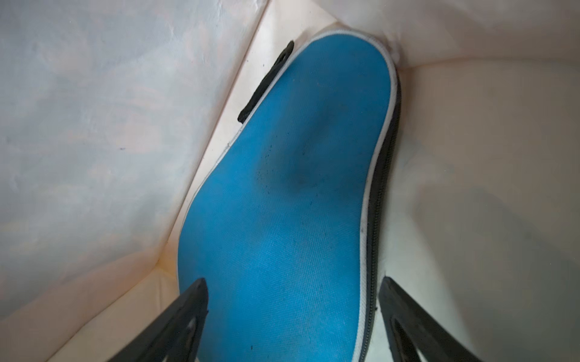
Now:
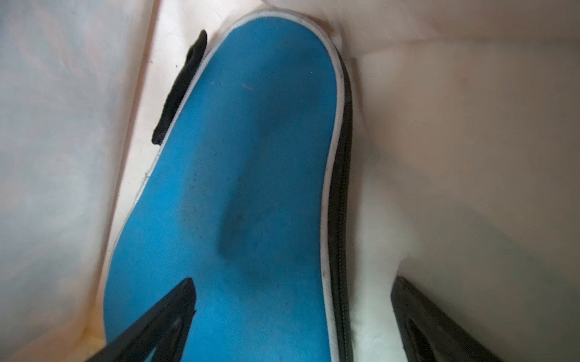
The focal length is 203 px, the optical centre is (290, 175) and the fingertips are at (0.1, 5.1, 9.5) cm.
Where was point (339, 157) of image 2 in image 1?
[386, 145]
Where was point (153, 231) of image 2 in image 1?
[230, 186]
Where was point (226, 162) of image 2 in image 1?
[297, 138]
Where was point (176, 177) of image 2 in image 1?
[254, 147]
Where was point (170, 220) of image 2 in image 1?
[245, 179]
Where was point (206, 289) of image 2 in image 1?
[266, 232]
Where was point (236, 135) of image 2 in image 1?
[307, 118]
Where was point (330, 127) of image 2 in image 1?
[381, 121]
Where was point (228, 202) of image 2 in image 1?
[293, 169]
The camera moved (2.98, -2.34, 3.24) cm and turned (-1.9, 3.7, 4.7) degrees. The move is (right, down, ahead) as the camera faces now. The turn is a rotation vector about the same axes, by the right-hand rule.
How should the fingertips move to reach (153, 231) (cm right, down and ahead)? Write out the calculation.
In image 1: (230, 186)
Lens distortion: small
Without the rotation = (230, 186) rotated by (1.9, -3.7, -4.7) degrees = (216, 185)
Shift in x = 216 - 153 = 63 px
Pixels from centre = 216 - 290 = -74 px
Depth = (focal length * move right - pixels from centre * move ahead) / shift = (203 * 2.98 - (-74) * 3.24) / 63 = (604.94 - (-239.76)) / 63 = 844.7 / 63 = 13.4 cm
Right of the camera: about -9.1 cm
Down from the camera: about 3.4 cm
From the fingertips = (right, down, depth) - fingertips = (-9.1, 3.4, 13.4) - (0.1, 5.1, 9.5) = (-9.2, -1.7, 3.9) cm
Between the fingers? no
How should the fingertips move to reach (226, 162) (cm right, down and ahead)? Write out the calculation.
In image 1: (297, 138)
Lens distortion: small
Without the rotation = (297, 138) rotated by (1.9, -3.7, -4.7) degrees = (281, 131)
Shift in x = 281 - 226 = 55 px
Pixels from centre = 281 - 290 = -9 px
Depth = (focal length * move right - pixels from centre * move ahead) / shift = (203 * 2.98 - (-9) * 3.24) / 55 = (604.94 - (-29.16)) / 55 = 634.1 / 55 = 11.5 cm
Right of the camera = (x - centre x) * depth / focal length = (226 - 290) * 11.5 / 203 = -3.6 cm
Down from the camera = (y - centre y) * depth / focal length = (162 - 175) * 11.5 / 203 = -0.7 cm
From the fingertips = (right, down, depth) - fingertips = (-3.6, -0.7, 11.5) - (0.1, 5.1, 9.5) = (-3.7, -5.8, 2.0) cm
Between the fingers? no
